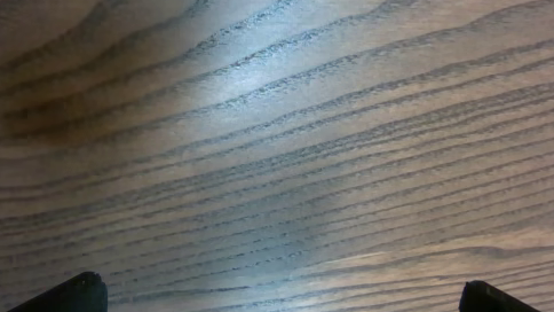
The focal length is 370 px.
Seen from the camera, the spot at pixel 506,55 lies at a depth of 17 centimetres.
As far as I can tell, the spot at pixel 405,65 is 16 centimetres from the camera.
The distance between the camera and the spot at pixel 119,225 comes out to 14 centimetres.
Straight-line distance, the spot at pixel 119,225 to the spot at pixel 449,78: 15 centimetres.
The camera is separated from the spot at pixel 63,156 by 13 centimetres.
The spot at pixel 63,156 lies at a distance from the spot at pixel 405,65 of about 14 centimetres.
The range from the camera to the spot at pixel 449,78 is 16 centimetres.
